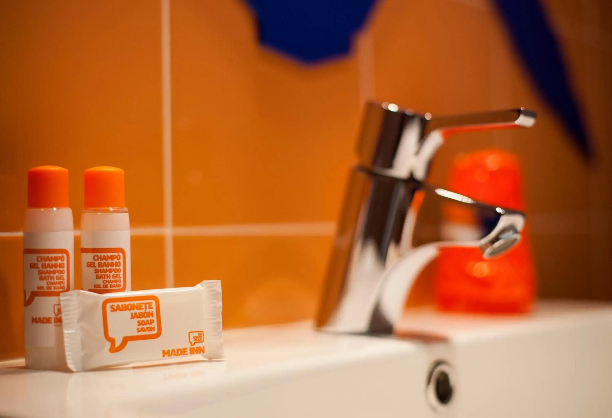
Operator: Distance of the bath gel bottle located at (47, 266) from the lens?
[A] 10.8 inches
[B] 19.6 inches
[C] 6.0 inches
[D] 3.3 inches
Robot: [B] 19.6 inches
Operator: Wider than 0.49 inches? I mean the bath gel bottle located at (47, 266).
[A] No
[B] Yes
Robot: [B] Yes
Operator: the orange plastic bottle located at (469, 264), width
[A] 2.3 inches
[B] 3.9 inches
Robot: [A] 2.3 inches
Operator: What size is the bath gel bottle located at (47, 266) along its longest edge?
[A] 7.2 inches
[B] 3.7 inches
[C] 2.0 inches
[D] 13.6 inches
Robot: [B] 3.7 inches
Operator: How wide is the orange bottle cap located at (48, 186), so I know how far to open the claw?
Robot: 0.8 inches.
